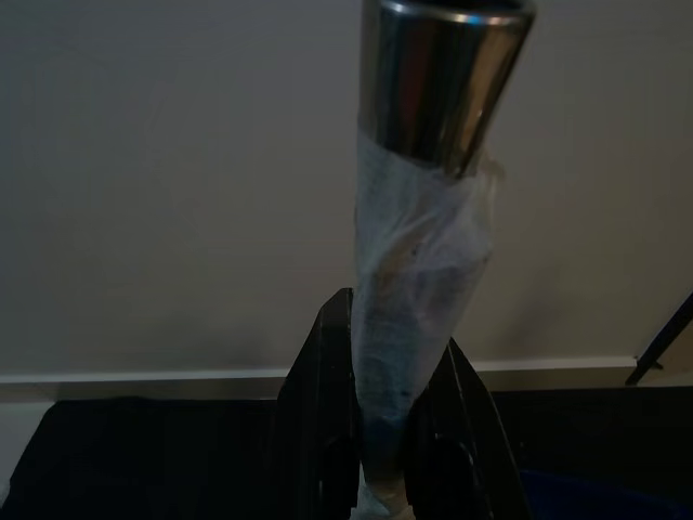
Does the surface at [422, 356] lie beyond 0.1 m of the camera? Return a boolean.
false
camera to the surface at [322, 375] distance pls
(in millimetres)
69 mm
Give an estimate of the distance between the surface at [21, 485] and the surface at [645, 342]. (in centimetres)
107.2 cm
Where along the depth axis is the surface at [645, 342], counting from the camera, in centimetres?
72.8 cm
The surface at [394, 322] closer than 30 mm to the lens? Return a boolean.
false
